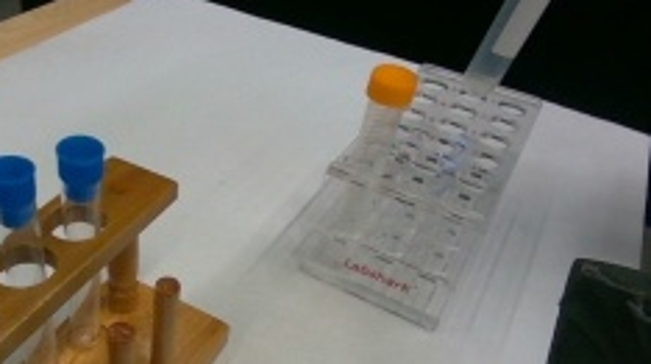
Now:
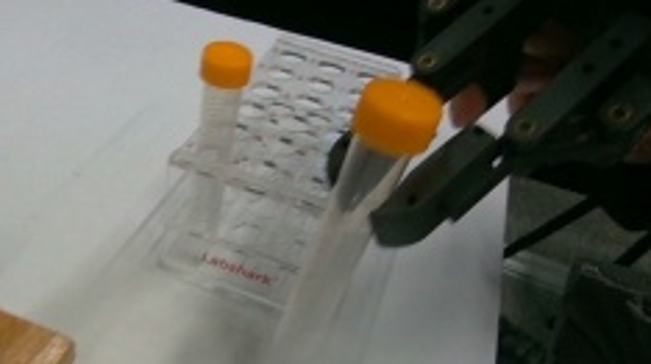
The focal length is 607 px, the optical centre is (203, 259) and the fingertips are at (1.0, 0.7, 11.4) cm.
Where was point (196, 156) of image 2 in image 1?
[351, 168]
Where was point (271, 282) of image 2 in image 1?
[409, 289]
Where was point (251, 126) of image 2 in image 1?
[399, 145]
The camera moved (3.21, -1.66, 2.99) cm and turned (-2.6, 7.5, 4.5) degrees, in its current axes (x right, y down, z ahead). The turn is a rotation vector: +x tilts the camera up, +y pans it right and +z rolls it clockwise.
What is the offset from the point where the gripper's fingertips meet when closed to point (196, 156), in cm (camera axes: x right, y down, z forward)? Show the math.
Match in image 1: (351, 168)
Lens distortion: small
Corrected for the turn = (351, 168) rotated by (2.6, -7.5, -4.5) degrees = (261, 134)
Disparity in x = 261 - 196 = 65 px
Pixels from centre = 261 - 203 = 58 px
Depth = (focal length · move right - pixels from centre · move ahead) / disparity = (607 · 3.21 - 58 · 2.99) / 65 = (1948.47 - 173.42) / 65 = 1775.05 / 65 = 27.3 cm
Right of the camera = (x - centre x) · depth / focal length = (196 - 203) · 27.3 / 607 = -0.3 cm
Down from the camera = (y - centre y) · depth / focal length = (156 - 259) · 27.3 / 607 = -4.6 cm
From the fingertips = (right, down, depth) - fingertips = (-0.3, -4.6, 27.3) - (1.0, 0.7, 11.4) = (-1.3, -5.3, 15.9) cm
Between the fingers? no
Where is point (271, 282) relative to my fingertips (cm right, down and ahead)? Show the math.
Match in image 1: (409, 289)
Lens distortion: small
Corrected for the turn = (409, 289) rotated by (2.6, -7.5, -4.5) degrees = (324, 248)
Disparity in x = 324 - 271 = 53 px
Pixels from centre = 324 - 203 = 121 px
Depth = (focal length · move right - pixels from centre · move ahead) / disparity = (607 · 3.21 - 121 · 2.99) / 53 = (1948.47 - 361.79) / 53 = 1586.68 / 53 = 29.9 cm
Right of the camera = (x - centre x) · depth / focal length = (271 - 203) · 29.9 / 607 = 3.3 cm
Down from the camera = (y - centre y) · depth / focal length = (282 - 259) · 29.9 / 607 = 1.1 cm
From the fingertips = (right, down, depth) - fingertips = (3.3, 1.1, 29.9) - (1.0, 0.7, 11.4) = (2.3, 0.4, 18.5) cm
Between the fingers? no
